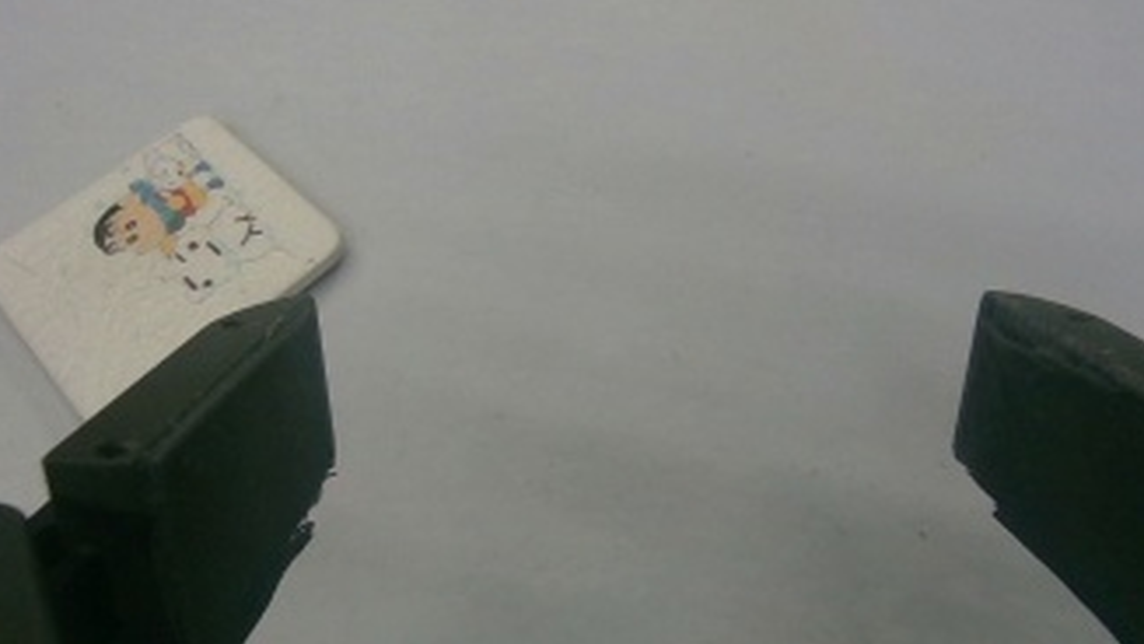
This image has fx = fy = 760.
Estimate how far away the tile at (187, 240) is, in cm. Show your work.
True span ≈ 5.8 cm
Edge pixels: (33, 345), (279, 179)
Span in pixels = √((279 - 33)² + (345 - 179)²) = 297 px
Distance = focal length · true span / span in pixels = 760 · 5.8 / 297 = 14.8 cm
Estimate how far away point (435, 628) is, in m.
0.12
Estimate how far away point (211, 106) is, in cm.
18.2
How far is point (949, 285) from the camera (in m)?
0.15
